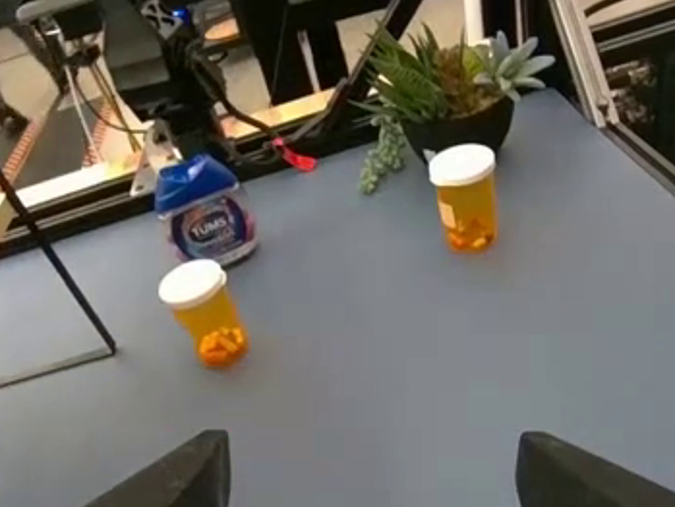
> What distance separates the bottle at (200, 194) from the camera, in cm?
about 50.1 centimetres
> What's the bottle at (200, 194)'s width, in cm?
about 6.9 centimetres
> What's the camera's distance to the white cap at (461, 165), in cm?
about 43.8 centimetres
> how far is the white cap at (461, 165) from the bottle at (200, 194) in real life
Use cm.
about 20.5 centimetres
